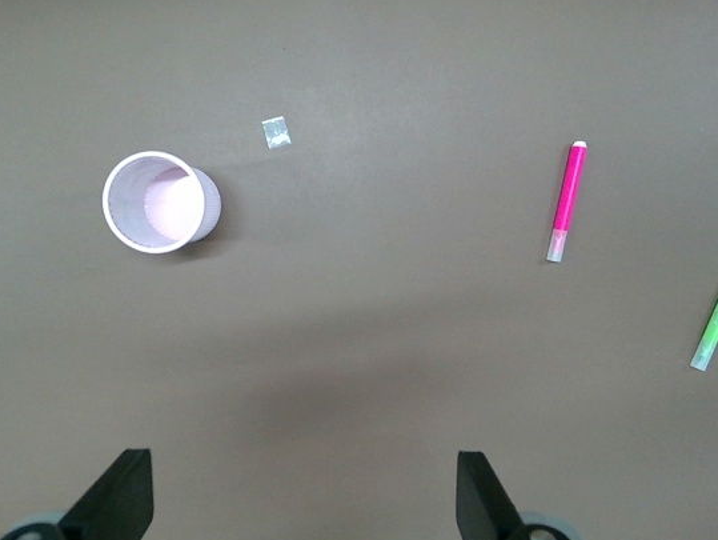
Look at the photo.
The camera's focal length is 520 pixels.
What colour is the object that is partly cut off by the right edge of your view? Green with a whitish end
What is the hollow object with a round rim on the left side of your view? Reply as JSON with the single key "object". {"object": "cup"}
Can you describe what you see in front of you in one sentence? A white cup, a small shiny scrap, a pink marker and part of a green marker lie spread out on a plain grey-brown surface, with two dark gripper fingers at the bottom of the view.
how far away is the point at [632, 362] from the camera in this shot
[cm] 59.9 centimetres
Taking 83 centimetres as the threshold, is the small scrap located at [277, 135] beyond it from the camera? No
